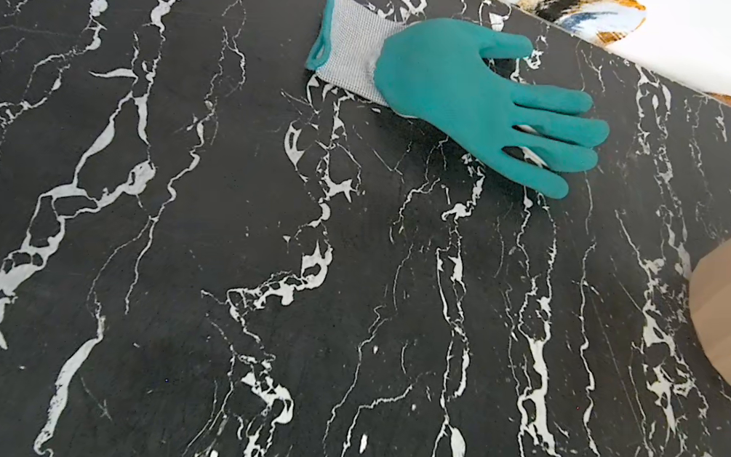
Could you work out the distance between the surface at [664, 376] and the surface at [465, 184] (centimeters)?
It's about 18.5cm.

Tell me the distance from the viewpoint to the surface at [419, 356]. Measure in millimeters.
The camera is 282mm from the surface at [419, 356].

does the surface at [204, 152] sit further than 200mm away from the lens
Yes

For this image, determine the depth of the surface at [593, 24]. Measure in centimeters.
I'd say 45.2cm.

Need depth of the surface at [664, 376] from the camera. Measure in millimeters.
324mm.

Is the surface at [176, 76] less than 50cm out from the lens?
Yes

